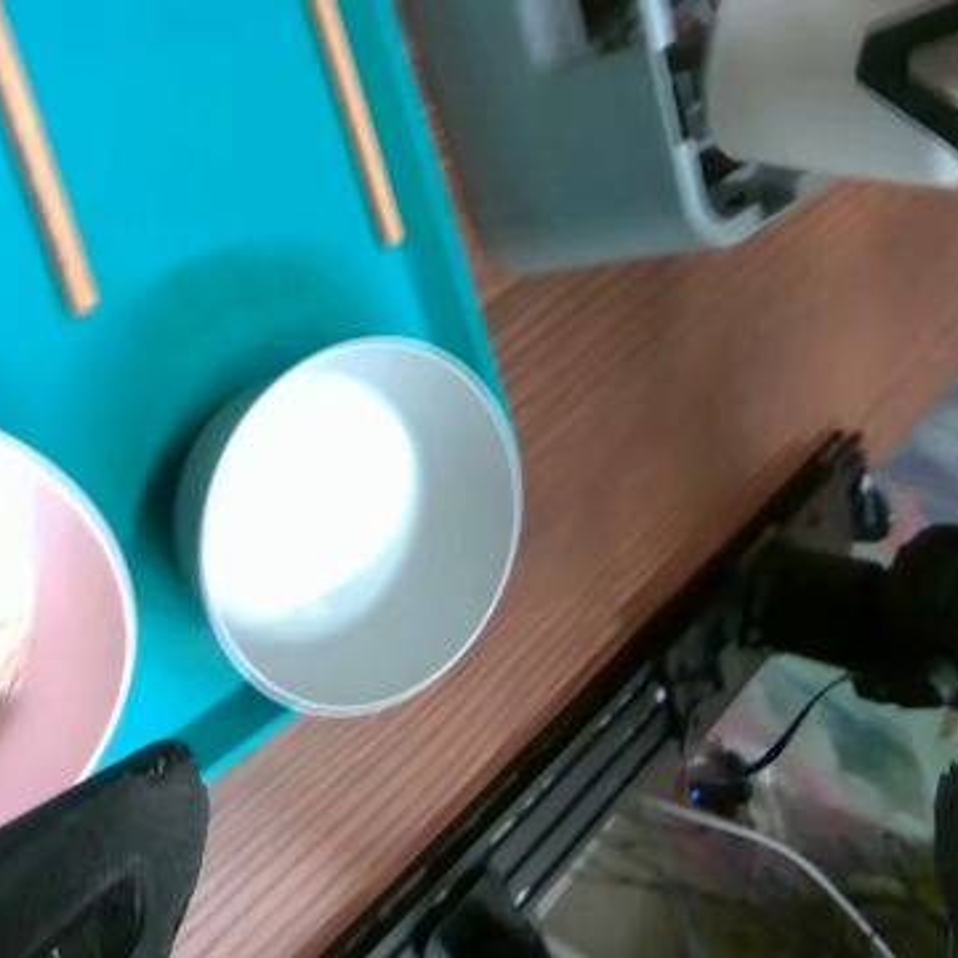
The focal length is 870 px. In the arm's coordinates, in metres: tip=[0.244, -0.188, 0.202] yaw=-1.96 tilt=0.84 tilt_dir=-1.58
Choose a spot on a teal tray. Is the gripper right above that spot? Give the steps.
Teal tray: at (243, 267)
Spot straight below the gripper: (79, 533)
Gap right in the image ≈ 0.068 m
Gap up in the image ≈ 0.069 m
Image right, in the arm's axes = (cos(yaw), sin(yaw)) = (cos(-1.96), sin(-1.96)) = (-0.379, -0.925)
Image up, in the arm's axes = (-sin(yaw), cos(yaw)) = (0.925, -0.379)
Move = gap right × image right + gap up × image up = 0.068 × (-0.379, -0.925) + 0.069 × (0.925, -0.379) = (0.038, -0.089) m
Target = tip + move = (0.244, -0.188) + (0.038, -0.089) = (0.282, -0.277) m
Distance to move = √(0.038² + (-0.089)²) = 0.097 m
Lined up (within 0.02 m)? 0.097 ≥ 0.02, so no
